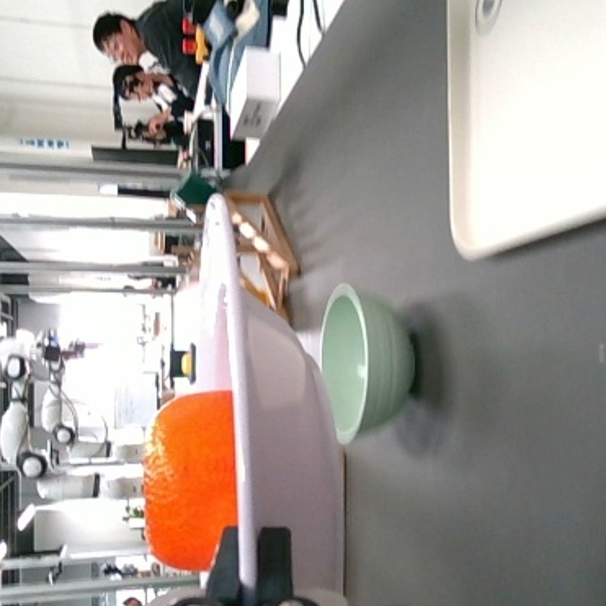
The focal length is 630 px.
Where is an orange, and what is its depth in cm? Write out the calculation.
Pixel: (188, 463)
Endpoints: (190, 394), (190, 569)
Apparent size = 569 - 394 = 175 px
Actual size: about 5.9 cm
Depth = focal length * actual size / apparent size = 630 * 5.9 / 175 = 21.2 cm
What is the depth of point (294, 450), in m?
0.171
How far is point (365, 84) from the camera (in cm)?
67.5
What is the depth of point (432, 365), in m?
0.514
